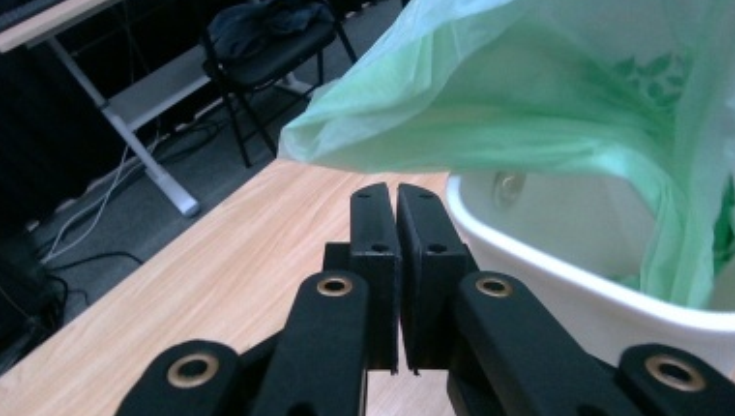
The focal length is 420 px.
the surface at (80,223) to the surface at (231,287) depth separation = 135.9 cm.
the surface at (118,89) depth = 163.5 cm.
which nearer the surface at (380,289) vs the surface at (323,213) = The surface at (380,289).
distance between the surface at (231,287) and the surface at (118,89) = 161.2 cm.
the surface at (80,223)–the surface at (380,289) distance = 209.1 cm.
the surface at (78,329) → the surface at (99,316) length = 2.3 cm.
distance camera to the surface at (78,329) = 41.3 cm.
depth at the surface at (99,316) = 42.0 cm.
